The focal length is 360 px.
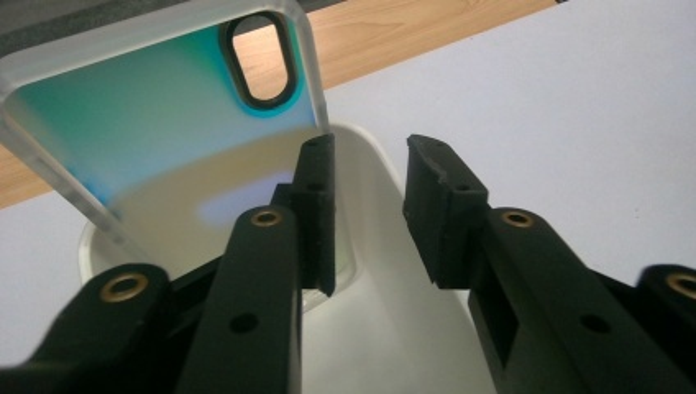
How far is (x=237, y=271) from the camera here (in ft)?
0.213

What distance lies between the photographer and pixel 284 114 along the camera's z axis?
11.4 centimetres

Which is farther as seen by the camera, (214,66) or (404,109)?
(404,109)

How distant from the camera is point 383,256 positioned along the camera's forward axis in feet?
0.565

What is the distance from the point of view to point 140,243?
4.67 inches

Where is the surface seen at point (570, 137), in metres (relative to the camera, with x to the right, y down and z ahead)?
(0.152, -0.041, 0.242)

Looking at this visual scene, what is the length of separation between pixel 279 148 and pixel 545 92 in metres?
0.223

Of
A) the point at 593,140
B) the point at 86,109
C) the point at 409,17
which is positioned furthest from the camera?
the point at 409,17

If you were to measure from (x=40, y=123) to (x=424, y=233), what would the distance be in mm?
98

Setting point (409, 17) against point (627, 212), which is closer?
point (627, 212)

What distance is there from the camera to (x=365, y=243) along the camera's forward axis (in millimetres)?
176

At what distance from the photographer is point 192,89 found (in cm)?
9.5

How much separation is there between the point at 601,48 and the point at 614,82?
0.035 metres

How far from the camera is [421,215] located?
0.099 m

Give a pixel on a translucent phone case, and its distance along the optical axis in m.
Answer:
(148, 123), 0.096 m

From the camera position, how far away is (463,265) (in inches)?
3.49

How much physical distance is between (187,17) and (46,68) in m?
0.032

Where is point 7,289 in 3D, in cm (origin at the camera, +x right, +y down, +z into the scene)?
(-17.9, 4.9, 18.6)
